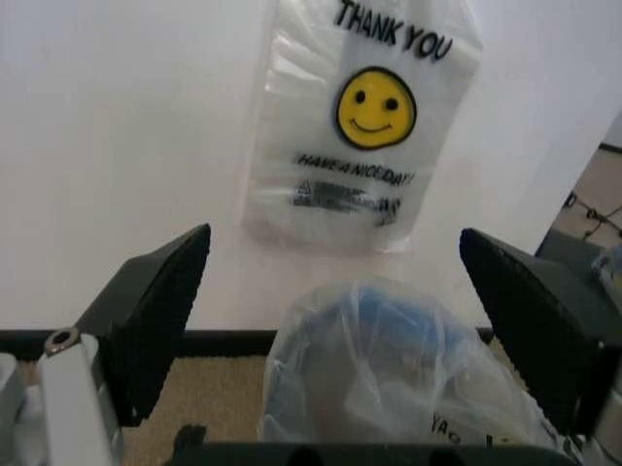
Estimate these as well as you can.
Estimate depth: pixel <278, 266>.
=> About 56 cm.
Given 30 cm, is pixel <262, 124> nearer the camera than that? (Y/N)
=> N.
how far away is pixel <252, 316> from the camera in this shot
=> About 60 cm.
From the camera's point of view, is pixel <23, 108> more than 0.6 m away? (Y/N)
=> N.
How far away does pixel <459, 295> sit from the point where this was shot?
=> About 73 cm.
